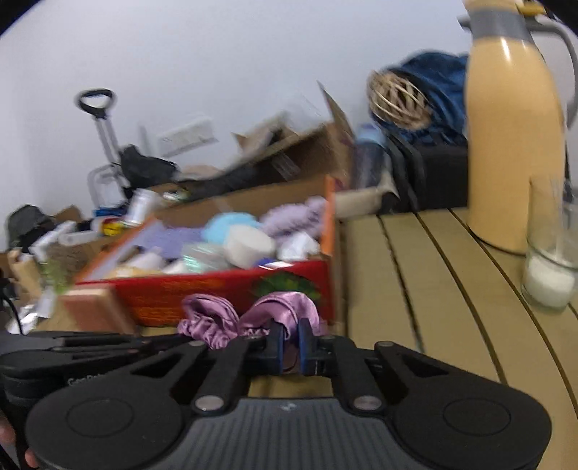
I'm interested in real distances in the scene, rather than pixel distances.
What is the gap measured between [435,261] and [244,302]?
7.98 inches

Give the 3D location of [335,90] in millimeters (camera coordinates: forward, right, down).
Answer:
(753, 151, -568)

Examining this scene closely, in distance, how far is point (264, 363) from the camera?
92 mm

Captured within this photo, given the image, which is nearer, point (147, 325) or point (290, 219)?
point (147, 325)

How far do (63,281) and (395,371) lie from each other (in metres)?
0.680

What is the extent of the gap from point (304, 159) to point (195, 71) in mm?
653

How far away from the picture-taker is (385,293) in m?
0.242

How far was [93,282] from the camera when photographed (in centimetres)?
25.1

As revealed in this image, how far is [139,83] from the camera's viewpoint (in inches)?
31.20

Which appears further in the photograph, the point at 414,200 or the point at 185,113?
the point at 185,113

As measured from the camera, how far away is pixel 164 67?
29.78 inches

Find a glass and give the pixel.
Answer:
[553, 260]

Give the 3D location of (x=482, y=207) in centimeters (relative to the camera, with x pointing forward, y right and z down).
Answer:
(25.5, 22.8, -6.4)

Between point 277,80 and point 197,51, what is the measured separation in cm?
33.7

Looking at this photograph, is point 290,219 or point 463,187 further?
point 463,187

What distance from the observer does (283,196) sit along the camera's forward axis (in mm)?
397

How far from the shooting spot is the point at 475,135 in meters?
0.229

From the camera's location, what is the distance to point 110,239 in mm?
452
